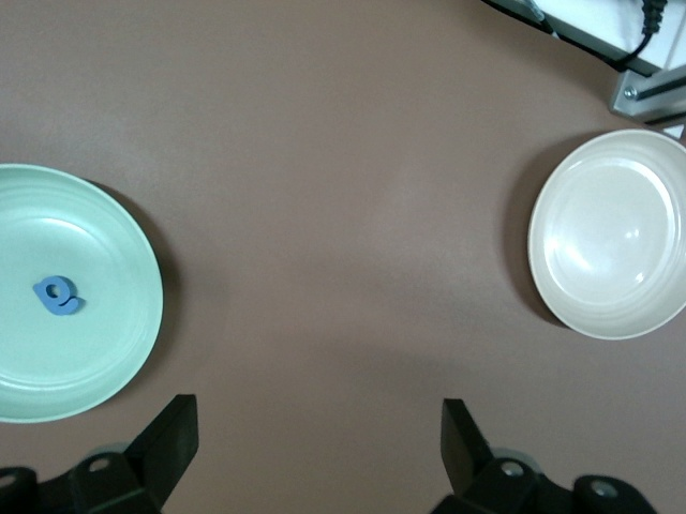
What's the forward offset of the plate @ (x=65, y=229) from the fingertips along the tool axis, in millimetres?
175
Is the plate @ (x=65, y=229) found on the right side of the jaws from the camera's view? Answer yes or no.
No
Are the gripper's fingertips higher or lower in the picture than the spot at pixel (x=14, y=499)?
Higher
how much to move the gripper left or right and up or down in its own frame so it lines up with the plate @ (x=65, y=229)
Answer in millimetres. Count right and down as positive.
[-216, -73]
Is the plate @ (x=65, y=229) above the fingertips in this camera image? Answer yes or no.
Yes
